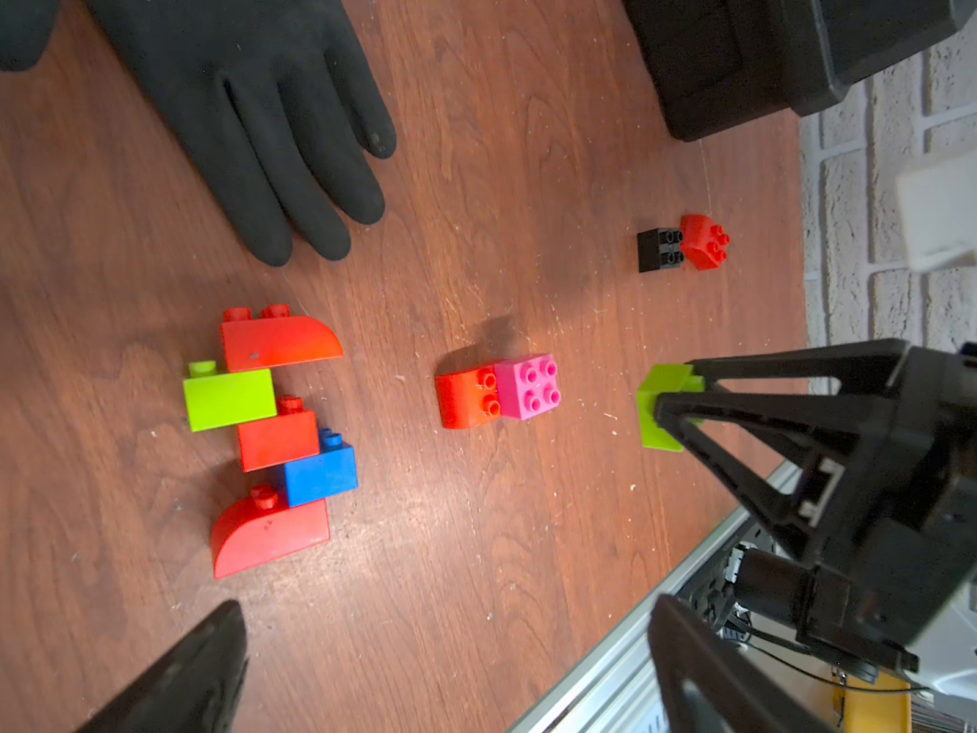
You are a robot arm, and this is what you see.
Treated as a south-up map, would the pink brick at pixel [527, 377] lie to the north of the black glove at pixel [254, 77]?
Yes
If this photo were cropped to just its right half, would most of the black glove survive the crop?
No
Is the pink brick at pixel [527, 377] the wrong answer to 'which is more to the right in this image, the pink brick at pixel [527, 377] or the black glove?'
No
